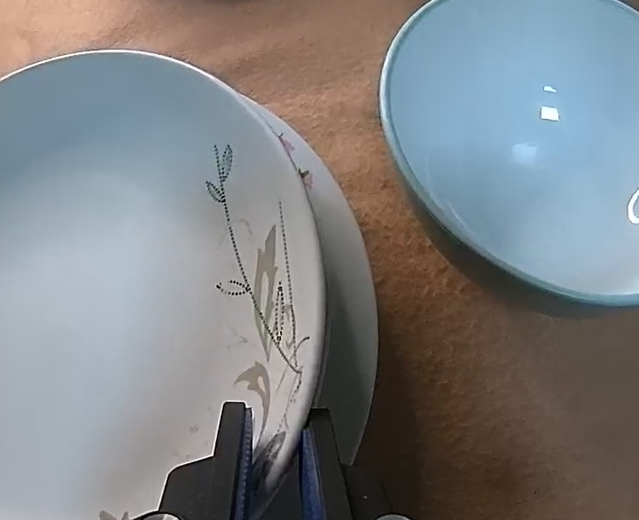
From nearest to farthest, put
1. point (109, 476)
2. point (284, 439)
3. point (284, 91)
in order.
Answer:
point (284, 439) → point (109, 476) → point (284, 91)

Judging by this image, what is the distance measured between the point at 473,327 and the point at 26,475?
152 mm

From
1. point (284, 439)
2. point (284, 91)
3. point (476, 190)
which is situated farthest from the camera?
point (284, 91)

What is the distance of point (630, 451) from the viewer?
15.0 cm

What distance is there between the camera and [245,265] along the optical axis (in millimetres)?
152

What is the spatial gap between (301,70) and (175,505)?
0.18 m

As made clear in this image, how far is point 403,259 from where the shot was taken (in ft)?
0.59

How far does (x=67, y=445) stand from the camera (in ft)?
0.49

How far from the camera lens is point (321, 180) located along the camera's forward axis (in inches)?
6.58

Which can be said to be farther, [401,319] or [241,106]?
[401,319]

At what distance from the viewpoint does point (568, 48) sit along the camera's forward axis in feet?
0.53

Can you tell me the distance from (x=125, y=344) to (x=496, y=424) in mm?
118

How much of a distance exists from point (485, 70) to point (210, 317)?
0.11m

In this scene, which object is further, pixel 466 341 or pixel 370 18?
pixel 370 18

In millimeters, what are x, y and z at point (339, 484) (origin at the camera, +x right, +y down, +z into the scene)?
(4, 38, 89)

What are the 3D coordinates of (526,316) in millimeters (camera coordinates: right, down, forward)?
(68, 18, 170)

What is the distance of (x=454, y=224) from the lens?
0.402ft

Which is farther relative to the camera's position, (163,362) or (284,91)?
(284,91)

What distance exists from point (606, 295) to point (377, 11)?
0.17 meters

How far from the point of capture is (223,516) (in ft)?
0.26

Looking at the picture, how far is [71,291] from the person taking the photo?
169mm

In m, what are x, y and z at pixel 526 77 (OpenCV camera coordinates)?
(0.070, -0.060, 0.167)

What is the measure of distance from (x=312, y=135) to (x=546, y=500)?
151 millimetres
